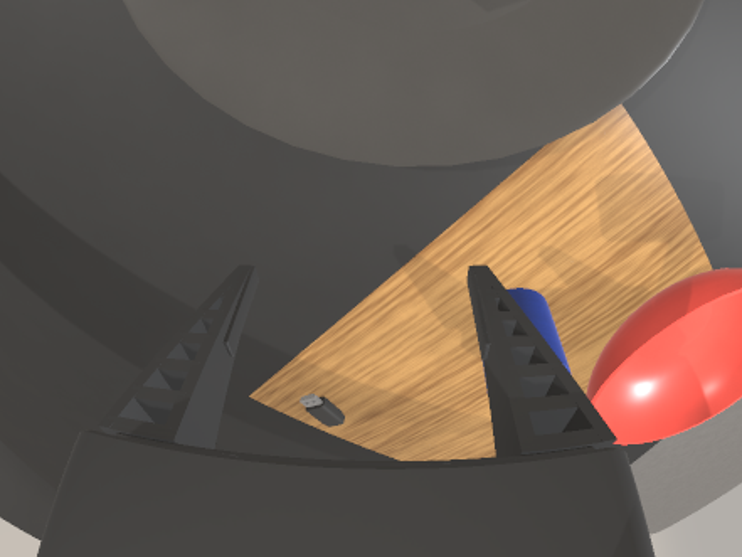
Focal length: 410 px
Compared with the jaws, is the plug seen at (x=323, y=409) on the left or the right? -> The answer is left.
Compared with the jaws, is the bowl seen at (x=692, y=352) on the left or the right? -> The answer is right.
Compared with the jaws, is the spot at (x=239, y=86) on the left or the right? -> The answer is left.
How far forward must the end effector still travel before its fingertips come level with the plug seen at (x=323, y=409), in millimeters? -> 57mm in the pointing direction.
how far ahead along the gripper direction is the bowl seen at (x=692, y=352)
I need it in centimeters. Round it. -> 6cm along the approach axis.
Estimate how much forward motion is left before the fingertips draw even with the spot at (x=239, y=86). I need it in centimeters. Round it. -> 5cm in the pointing direction.
